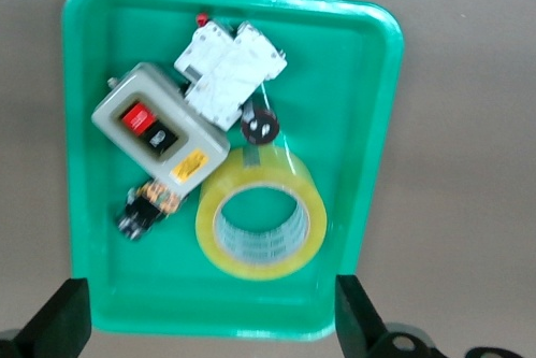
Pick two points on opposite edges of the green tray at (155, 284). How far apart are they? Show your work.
Real span ≈ 26.1 cm
Edge pixels: (68, 149), (375, 178)
Span in the image = √((375 − 68)² + (178 − 149)²) = 308 px
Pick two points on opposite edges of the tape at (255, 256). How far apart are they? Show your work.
Real span ≈ 10.7 cm
Edge pixels: (198, 212), (326, 212)
Span in the image = 326 − 198 = 128 px
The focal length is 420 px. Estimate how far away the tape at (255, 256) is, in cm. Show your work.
Depth = focal length × real span ÷ span in the image = 420 × 10.7 ÷ 128 = 35.1 cm
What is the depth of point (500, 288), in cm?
44.5
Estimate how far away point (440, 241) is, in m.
0.422
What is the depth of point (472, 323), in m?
0.460
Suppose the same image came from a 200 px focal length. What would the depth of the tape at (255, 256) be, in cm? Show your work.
Depth = focal length × real span ÷ span in the image = 200 × 10.7 ÷ 128 = 16.7 cm
